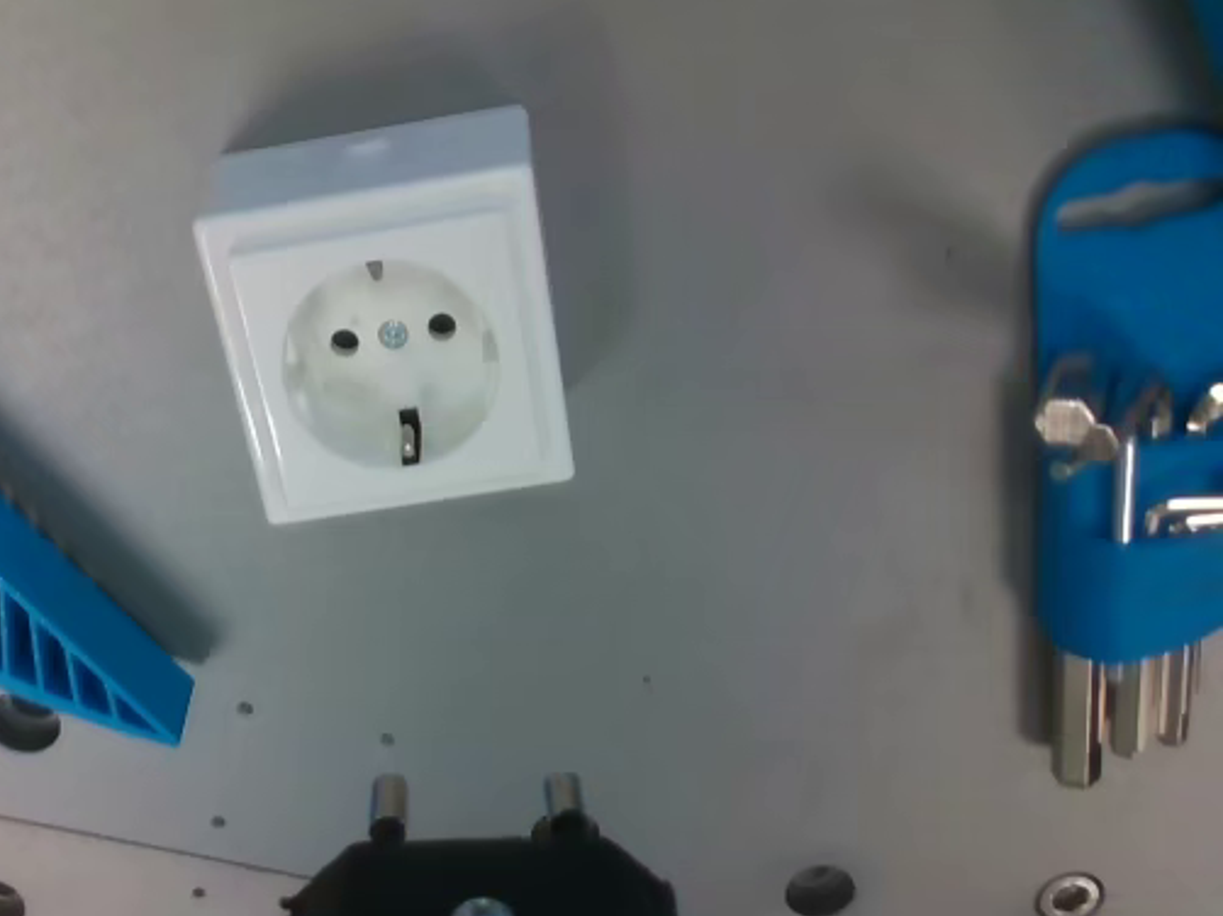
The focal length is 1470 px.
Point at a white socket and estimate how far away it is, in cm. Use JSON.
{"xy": [376, 261], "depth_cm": 25.7}
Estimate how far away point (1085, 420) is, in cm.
27.3
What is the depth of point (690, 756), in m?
0.368
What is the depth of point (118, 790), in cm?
37.0
